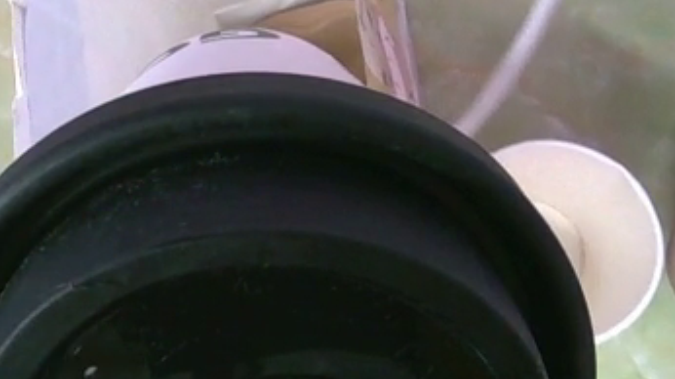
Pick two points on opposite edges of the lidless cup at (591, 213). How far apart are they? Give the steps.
True size ≈ 7.8 cm
Edge pixels: (551, 140), (644, 310)
Size in pixels = √((644 − 551)² + (310 − 140)²) = 194 px
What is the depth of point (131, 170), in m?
0.086
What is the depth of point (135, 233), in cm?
7.6
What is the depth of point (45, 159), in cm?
8.5
